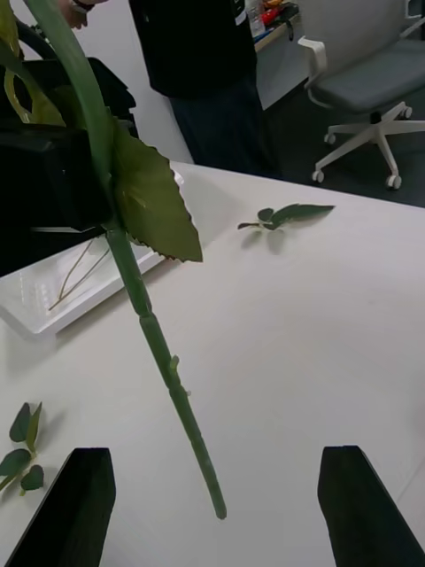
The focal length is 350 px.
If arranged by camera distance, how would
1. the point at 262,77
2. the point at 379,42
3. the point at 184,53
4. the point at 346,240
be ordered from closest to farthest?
the point at 346,240 → the point at 184,53 → the point at 379,42 → the point at 262,77

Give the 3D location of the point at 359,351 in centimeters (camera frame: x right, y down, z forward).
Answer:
(16.5, 7.2, 37.7)

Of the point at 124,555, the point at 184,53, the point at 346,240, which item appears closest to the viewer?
the point at 124,555

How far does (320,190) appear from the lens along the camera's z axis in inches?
23.60

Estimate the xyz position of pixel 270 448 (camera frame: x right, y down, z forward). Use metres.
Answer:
(0.062, 0.163, 0.345)

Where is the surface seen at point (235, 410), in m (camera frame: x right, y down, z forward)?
(0.031, 0.140, 0.386)

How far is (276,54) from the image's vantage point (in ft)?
8.388

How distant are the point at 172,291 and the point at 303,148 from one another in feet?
6.302

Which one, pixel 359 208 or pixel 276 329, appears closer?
pixel 276 329

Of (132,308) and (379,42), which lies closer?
(132,308)

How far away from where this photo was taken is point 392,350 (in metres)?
0.364

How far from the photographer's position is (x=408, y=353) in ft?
1.167

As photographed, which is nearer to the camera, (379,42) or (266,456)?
(266,456)

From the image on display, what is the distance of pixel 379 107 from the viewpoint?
4.619ft

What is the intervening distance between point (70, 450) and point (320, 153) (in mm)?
2065

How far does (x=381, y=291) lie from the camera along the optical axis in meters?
0.417

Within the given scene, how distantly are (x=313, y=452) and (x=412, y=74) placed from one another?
5.263 feet

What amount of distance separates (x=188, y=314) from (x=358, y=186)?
152.7 centimetres

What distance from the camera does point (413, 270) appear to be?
0.421m

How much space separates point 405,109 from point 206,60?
4.661ft

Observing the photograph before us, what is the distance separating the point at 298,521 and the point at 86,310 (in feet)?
1.425

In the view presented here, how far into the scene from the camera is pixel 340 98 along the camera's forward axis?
1483mm

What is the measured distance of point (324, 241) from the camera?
513 mm
